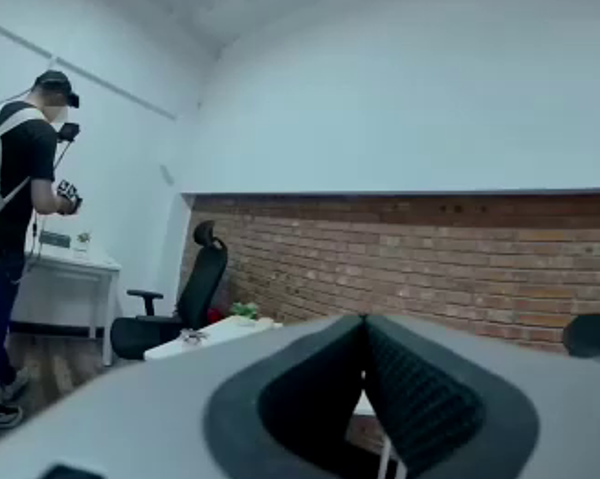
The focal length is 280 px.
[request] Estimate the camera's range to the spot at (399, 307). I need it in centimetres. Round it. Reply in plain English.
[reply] Looking through the camera, the spot at (399, 307) is about 126 cm away.
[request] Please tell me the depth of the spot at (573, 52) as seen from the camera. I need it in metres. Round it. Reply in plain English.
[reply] The depth of the spot at (573, 52) is 0.64 m.
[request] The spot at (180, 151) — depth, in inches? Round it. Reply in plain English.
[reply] The z-distance from the camera to the spot at (180, 151) is 104 in.
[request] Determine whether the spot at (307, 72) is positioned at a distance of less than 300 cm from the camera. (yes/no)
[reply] yes
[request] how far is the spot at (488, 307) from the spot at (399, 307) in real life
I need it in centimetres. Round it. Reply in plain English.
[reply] The direct distance between the spot at (399, 307) and the spot at (488, 307) works out to 41 cm.
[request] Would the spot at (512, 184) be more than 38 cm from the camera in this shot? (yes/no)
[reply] yes
